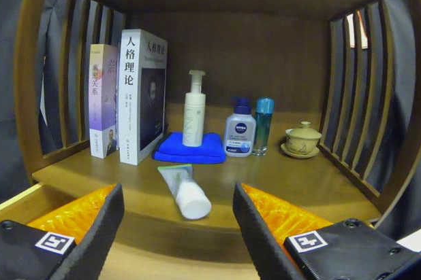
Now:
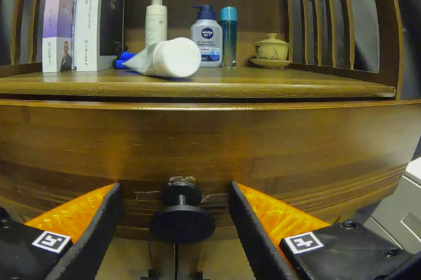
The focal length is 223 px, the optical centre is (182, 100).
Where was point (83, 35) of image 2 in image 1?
[125, 135]
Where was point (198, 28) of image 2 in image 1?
[233, 122]
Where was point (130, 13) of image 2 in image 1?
[171, 88]
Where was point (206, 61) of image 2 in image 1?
[237, 153]
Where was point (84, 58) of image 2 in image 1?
[127, 154]
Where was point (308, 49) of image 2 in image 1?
[338, 139]
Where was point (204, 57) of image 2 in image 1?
[235, 149]
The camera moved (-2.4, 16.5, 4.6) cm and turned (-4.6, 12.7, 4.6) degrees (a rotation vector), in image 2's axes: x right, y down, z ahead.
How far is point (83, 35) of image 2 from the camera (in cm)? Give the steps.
In image 1: (125, 135)
Lens distortion: too large to triangulate
Estimated depth ≈ 30.4 cm
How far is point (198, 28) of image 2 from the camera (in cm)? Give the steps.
In image 1: (233, 122)
Lens distortion: too large to triangulate
Estimated depth ≈ 39.6 cm
